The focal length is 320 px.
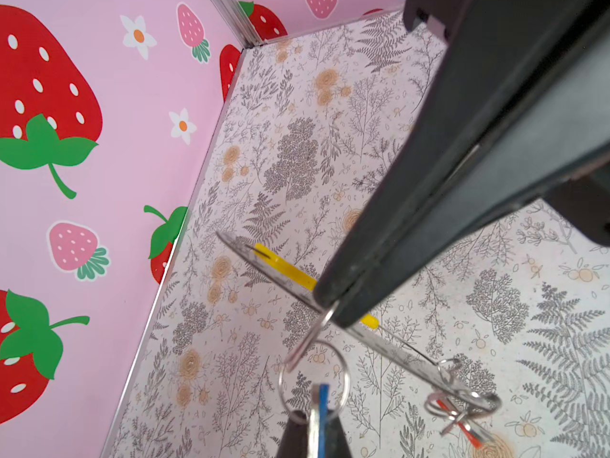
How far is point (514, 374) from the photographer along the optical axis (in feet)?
1.031

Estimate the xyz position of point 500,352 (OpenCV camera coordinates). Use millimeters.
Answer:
(206, 121, 326)

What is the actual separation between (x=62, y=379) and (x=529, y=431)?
2.004 ft

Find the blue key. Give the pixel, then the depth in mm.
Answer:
[322, 414], 85 mm

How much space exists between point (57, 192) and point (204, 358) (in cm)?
31.0

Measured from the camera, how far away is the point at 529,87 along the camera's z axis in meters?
0.053

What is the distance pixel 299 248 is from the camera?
48.6 cm

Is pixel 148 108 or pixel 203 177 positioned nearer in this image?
pixel 148 108

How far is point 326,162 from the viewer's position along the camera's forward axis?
20.66 inches

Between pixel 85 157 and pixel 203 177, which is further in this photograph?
pixel 203 177

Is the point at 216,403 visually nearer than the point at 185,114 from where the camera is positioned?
Yes

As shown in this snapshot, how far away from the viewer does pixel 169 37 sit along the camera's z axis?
24.44 inches

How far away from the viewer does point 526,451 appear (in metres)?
0.289

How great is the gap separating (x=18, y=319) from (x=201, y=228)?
27.6cm

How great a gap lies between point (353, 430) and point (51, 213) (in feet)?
1.619

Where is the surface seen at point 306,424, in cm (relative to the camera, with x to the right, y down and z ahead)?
(0.0, 4.8, 8.3)

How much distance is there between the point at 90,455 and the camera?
1.704ft

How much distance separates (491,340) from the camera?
0.334m
